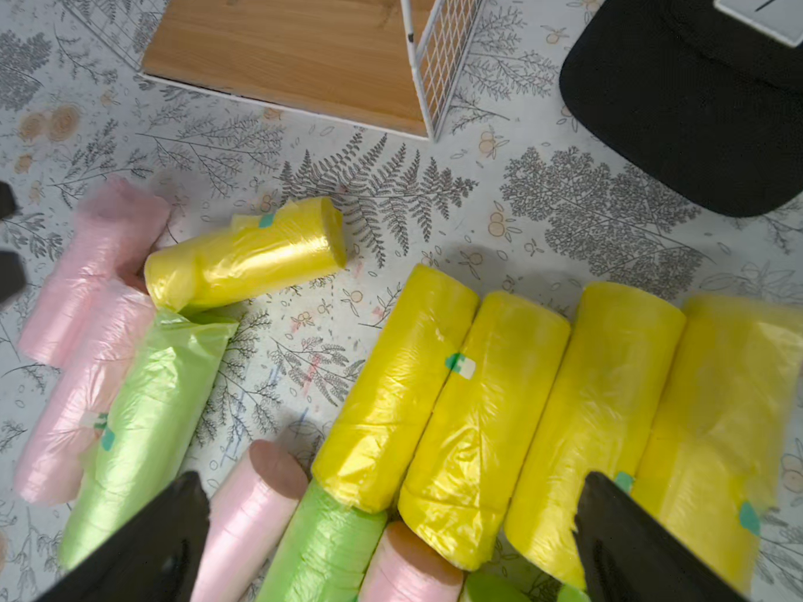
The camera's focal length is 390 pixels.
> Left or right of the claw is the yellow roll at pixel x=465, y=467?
right
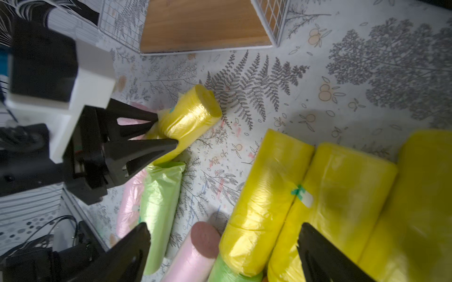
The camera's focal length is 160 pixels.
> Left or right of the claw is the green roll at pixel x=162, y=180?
left
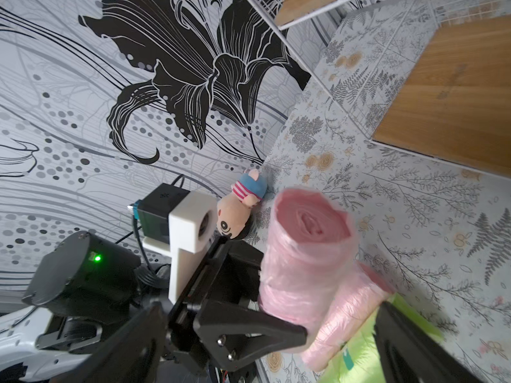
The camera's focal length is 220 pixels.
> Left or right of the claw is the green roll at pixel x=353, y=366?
right
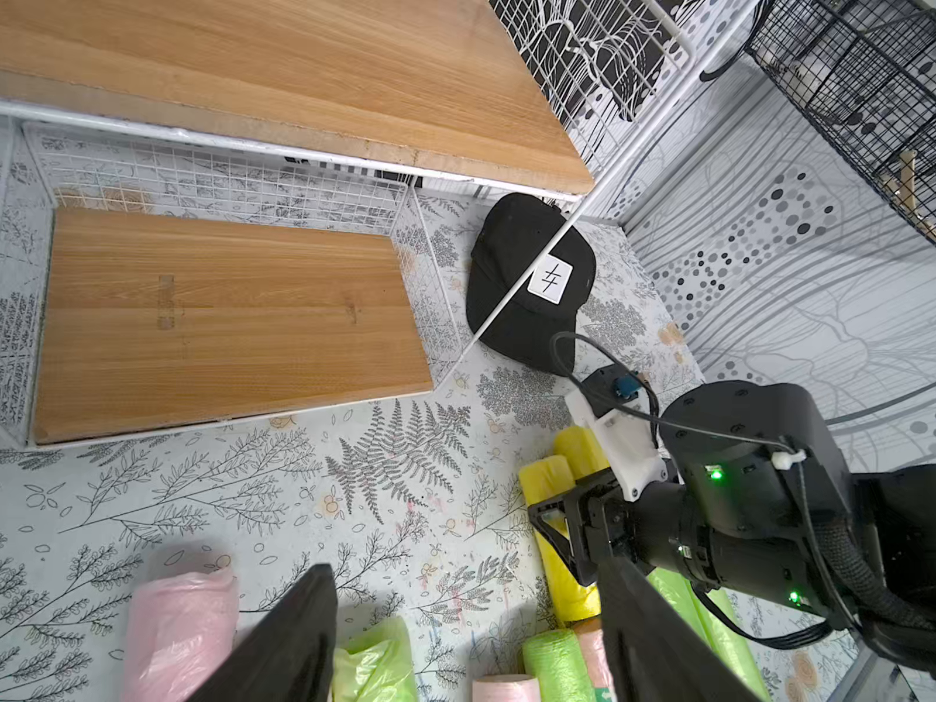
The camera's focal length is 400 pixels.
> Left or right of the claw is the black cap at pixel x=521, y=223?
right
